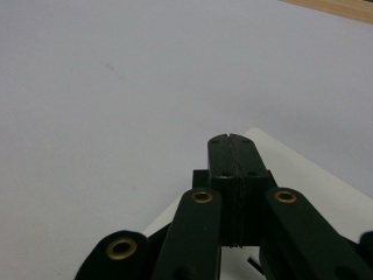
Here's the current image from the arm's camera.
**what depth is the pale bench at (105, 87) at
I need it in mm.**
197 millimeters

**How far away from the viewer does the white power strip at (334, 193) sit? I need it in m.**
0.105 meters

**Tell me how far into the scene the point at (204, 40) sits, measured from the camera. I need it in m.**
0.226 meters

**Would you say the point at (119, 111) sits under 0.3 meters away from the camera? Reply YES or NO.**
YES

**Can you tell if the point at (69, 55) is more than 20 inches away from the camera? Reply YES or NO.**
NO

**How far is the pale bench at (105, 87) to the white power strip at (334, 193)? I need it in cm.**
16.8 centimeters

